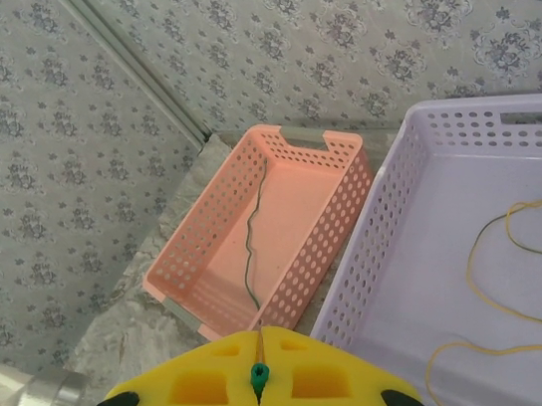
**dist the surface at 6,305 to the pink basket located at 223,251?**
38 centimeters

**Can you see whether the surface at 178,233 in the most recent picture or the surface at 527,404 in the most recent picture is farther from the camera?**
the surface at 178,233 in the most recent picture

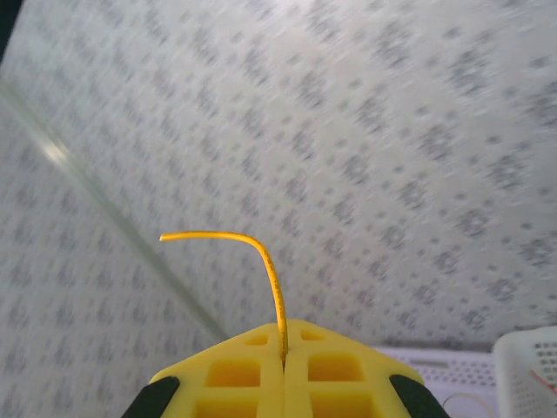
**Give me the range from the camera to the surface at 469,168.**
42 centimeters

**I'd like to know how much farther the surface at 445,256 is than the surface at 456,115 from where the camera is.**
12 centimeters

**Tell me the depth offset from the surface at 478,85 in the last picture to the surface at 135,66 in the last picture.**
21 centimeters

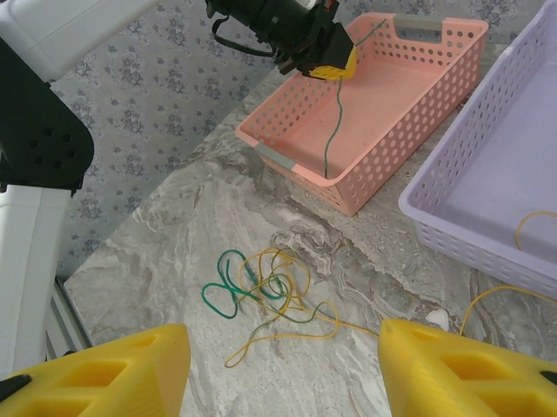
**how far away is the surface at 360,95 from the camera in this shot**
55 centimeters

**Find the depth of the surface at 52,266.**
31 centimeters

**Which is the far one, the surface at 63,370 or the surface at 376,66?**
the surface at 376,66

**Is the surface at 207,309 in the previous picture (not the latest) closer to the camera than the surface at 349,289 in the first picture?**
no

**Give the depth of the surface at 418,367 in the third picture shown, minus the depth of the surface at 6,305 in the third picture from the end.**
-56 centimeters

